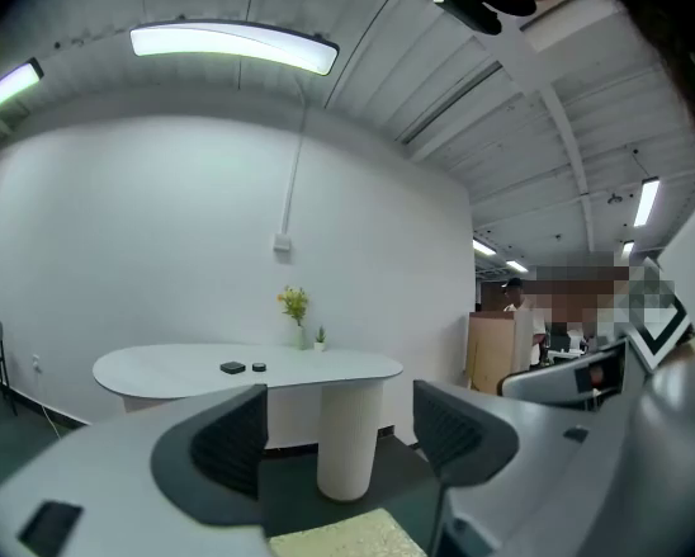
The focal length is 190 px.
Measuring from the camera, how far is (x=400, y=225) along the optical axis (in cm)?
143.6

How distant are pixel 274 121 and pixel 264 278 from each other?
1.125 m

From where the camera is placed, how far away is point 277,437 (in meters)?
0.874

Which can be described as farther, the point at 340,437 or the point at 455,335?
the point at 455,335

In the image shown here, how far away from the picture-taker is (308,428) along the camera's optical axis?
0.960m

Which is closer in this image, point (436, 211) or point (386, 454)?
point (386, 454)

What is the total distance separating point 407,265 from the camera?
4.645 ft

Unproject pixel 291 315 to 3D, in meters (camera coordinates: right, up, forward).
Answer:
(-0.290, -0.187, 0.945)

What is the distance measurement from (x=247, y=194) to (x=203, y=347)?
0.852m

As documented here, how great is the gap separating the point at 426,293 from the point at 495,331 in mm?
581

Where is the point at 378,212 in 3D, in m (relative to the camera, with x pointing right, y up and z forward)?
(0.226, 0.483, 1.362)

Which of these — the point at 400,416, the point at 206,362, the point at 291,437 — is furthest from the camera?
the point at 400,416

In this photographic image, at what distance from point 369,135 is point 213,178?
1.264 meters

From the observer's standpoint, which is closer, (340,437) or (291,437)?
(340,437)

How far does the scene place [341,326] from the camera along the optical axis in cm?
113.6

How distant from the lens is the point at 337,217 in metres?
1.216

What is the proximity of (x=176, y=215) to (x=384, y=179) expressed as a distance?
4.689 ft

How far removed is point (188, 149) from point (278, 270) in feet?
3.210

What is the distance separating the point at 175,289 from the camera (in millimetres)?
777

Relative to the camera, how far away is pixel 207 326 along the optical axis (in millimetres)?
827

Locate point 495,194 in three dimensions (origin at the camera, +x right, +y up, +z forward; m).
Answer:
(1.877, 1.100, 2.025)

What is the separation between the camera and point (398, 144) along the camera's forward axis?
1.582 m

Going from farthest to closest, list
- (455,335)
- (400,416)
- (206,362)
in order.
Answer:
(455,335), (400,416), (206,362)
